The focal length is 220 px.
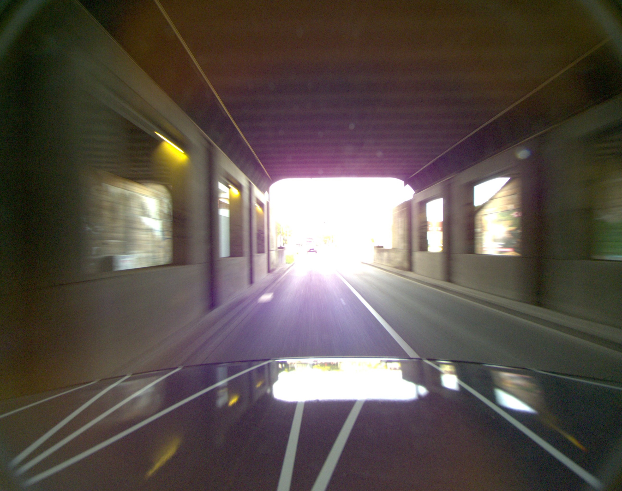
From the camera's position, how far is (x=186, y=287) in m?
3.93

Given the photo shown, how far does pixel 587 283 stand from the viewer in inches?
153

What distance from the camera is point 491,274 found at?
602 cm

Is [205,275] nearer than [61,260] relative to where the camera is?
No

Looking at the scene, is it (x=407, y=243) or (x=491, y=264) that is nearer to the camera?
(x=491, y=264)

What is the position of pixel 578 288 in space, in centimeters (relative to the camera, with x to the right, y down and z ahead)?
(496, 76, 406)

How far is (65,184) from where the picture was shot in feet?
6.65

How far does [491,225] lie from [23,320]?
59.5 ft

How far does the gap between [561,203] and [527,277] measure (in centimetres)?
170

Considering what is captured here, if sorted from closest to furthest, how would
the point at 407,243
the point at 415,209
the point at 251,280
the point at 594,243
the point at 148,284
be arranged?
the point at 148,284
the point at 594,243
the point at 251,280
the point at 415,209
the point at 407,243

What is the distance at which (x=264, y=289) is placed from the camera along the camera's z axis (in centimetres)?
814

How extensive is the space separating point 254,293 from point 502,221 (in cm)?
1459

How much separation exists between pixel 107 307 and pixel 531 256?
7.68 metres

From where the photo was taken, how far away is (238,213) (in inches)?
279

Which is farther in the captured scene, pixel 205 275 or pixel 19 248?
pixel 205 275

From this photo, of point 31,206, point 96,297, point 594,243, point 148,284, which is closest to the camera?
point 31,206

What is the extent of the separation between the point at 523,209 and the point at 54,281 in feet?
26.2

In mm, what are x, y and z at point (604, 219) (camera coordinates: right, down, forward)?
(5222, -518, 3901)

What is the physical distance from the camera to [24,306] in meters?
1.85

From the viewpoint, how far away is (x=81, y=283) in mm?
2151

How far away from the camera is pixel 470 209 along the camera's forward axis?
6992 millimetres

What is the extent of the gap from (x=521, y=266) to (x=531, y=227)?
3.00 ft

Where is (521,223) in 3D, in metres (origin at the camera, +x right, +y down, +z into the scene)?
(4.96, -0.58, 5.18)
